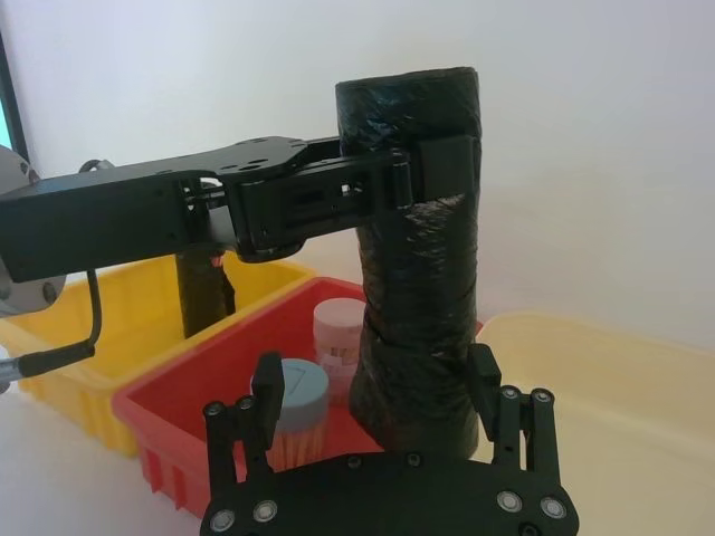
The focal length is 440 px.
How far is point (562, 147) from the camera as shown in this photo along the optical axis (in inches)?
15.27

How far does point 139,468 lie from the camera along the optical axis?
0.308 m

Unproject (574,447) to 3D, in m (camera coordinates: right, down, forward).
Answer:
(0.175, 0.146, 0.353)

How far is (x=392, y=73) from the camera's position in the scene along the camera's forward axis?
43.8cm

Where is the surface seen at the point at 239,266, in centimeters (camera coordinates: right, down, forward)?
(-14.0, -0.2, 51.1)

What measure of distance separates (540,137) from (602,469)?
28.0 centimetres

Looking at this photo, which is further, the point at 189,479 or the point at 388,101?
the point at 189,479

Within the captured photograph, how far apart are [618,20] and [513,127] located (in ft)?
0.355

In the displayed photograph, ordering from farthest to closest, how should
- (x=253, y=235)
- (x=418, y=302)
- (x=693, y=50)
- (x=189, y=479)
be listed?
(x=693, y=50) → (x=189, y=479) → (x=418, y=302) → (x=253, y=235)

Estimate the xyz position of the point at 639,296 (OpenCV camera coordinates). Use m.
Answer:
(0.255, 0.026, 0.396)

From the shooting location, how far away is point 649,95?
346 millimetres

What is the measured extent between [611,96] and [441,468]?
0.364 metres

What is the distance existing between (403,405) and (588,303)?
0.310 m

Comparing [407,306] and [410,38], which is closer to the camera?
[407,306]

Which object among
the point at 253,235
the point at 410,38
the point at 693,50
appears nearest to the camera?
the point at 253,235

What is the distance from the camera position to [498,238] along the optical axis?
441 mm

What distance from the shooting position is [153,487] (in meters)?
0.288

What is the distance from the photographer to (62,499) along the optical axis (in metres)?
0.285

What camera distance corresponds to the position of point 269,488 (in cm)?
10.8

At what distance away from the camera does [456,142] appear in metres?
0.142

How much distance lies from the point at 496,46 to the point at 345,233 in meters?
0.249

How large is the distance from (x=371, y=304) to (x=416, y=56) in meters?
0.337

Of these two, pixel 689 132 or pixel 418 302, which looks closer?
pixel 418 302
